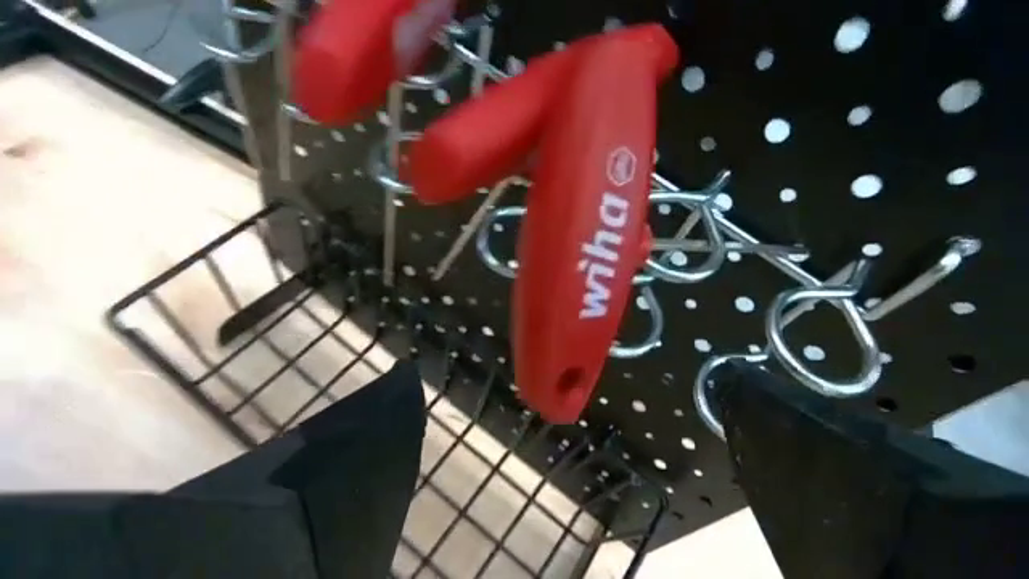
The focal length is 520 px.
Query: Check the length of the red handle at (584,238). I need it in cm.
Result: Around 8.3 cm long.
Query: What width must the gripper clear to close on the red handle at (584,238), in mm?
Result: Around 25 mm across.
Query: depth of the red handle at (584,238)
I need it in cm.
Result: Somewhere near 10.2 cm.
